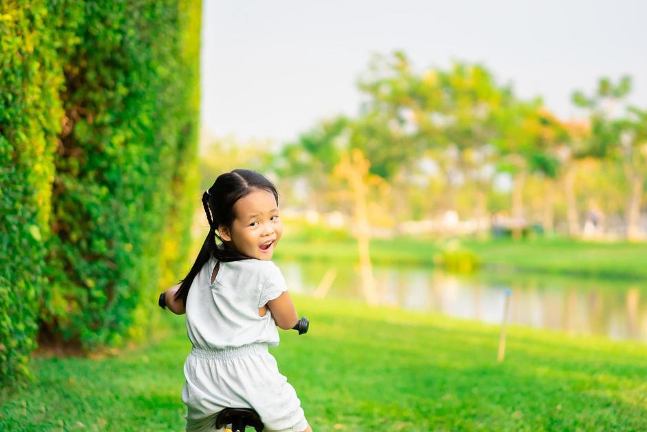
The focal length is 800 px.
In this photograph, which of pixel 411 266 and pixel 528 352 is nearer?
pixel 528 352

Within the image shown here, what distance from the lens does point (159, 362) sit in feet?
25.2

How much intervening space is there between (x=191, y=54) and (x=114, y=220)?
11.4 feet

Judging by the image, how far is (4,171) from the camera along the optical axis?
208 inches

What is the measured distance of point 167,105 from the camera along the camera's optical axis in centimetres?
836

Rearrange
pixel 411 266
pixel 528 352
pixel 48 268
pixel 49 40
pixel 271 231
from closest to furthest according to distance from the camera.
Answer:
1. pixel 271 231
2. pixel 49 40
3. pixel 48 268
4. pixel 528 352
5. pixel 411 266

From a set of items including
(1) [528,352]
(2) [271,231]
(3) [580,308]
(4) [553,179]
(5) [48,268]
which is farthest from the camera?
(4) [553,179]

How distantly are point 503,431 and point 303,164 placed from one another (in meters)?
68.2

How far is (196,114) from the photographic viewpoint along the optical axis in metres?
10.6

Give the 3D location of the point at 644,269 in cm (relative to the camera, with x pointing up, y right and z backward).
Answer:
(-179, 1073, -2629)

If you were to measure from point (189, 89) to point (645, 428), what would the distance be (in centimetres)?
656

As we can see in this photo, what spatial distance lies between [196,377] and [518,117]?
46.7 m

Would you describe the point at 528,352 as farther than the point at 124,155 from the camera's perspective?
Yes

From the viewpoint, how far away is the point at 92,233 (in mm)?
7386

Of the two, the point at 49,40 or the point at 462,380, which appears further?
the point at 462,380

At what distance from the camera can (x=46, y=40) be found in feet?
19.6

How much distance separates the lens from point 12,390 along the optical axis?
5.87 m

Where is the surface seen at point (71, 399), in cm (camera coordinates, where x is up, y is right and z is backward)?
(-138, -188, -603)

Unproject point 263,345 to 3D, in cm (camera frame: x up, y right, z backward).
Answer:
(-52, -24, -320)

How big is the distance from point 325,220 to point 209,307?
63639 mm

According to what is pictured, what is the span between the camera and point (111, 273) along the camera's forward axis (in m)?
7.58

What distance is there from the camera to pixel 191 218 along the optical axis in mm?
10562

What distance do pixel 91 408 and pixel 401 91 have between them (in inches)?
1782
